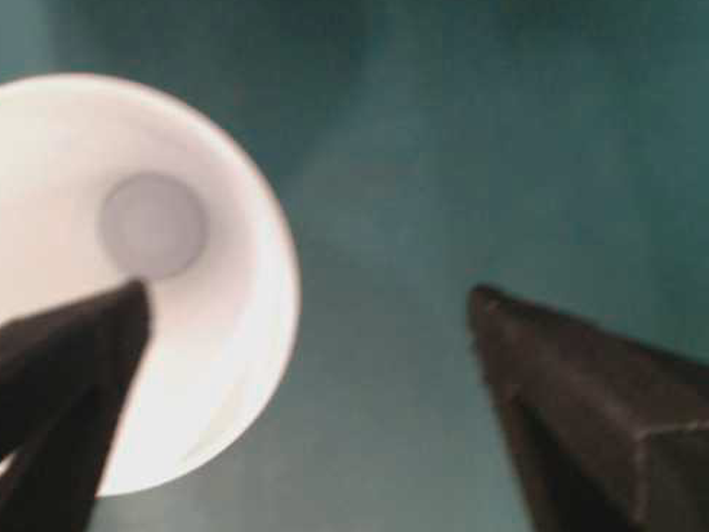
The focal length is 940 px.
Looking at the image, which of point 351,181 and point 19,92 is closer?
point 19,92

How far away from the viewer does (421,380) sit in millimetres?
268

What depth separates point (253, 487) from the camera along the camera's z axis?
0.887 ft

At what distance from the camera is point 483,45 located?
252 mm

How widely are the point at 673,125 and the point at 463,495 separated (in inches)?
4.72

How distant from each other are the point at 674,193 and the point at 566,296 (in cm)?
4.1

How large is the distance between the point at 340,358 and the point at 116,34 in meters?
0.106

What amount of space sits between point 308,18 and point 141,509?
145 mm

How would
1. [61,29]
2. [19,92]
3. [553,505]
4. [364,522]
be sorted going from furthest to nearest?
1. [364,522]
2. [61,29]
3. [19,92]
4. [553,505]

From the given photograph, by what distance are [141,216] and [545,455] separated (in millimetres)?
150

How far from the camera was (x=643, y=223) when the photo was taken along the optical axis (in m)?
0.265

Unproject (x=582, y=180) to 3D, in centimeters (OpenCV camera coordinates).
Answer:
(6.2, -2.3, 26.1)

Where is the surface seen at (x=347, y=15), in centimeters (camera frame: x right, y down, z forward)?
(-0.2, -6.5, 24.7)

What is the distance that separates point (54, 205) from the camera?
0.755ft

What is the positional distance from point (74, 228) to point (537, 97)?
0.128 m

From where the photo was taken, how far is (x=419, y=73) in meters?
0.252

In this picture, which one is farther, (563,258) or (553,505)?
(563,258)

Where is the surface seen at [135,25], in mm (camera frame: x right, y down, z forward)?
(-57, -62, 243)

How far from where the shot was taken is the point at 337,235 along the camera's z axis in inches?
10.17

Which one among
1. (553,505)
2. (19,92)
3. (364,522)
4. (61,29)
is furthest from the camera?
(364,522)

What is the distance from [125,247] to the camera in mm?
253

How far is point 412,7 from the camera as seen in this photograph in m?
0.248

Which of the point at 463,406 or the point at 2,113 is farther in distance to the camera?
the point at 463,406
